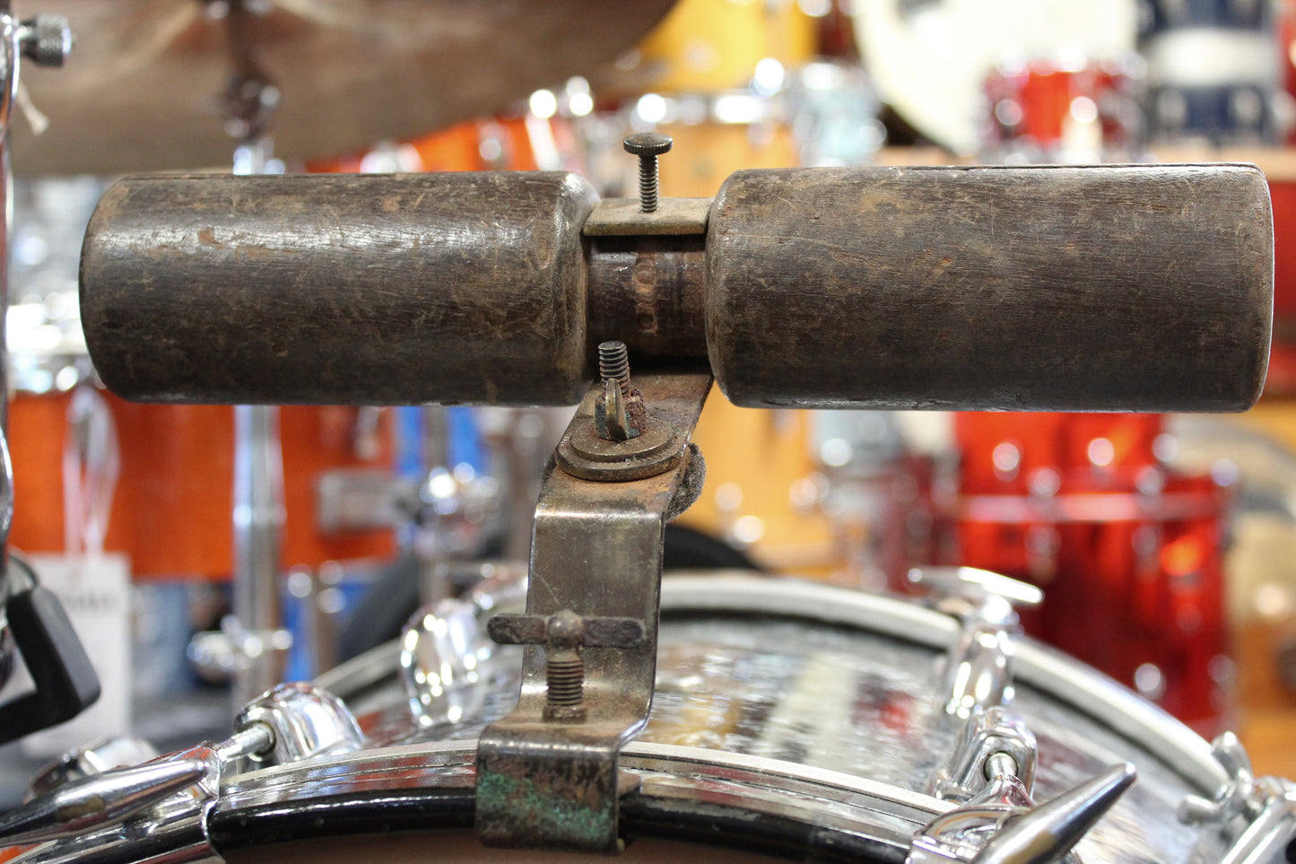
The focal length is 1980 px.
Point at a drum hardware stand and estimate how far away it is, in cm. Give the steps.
Pixel: (590, 611)
Edge pixels: (535, 845), (644, 378)
Apparent span = √((644 − 535)² + (845 − 378)²) = 480 px
Real span ≈ 9.0 cm
Depth = focal length × real span / apparent span = 1980 × 9.0 / 480 = 37.1 cm
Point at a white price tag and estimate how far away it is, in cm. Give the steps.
Pixel: (100, 639)
Edge pixels: (90, 739), (92, 555)
Apparent span = √((92 − 90)² + (739 − 555)²) = 184 px
Real span ≈ 8.4 cm
Depth = focal length × real span / apparent span = 1980 × 8.4 / 184 = 90.4 cm
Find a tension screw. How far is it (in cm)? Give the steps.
Pixel: (565, 650)
Edge pixels: (490, 636), (639, 646)
Apparent span = √((639 − 490)² + (646 − 636)²) = 149 px
Real span ≈ 2.8 cm
Depth = focal length × real span / apparent span = 1980 × 2.8 / 149 = 37.2 cm
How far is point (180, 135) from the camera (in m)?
0.81
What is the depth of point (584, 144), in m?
1.12
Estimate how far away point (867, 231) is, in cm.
39.0
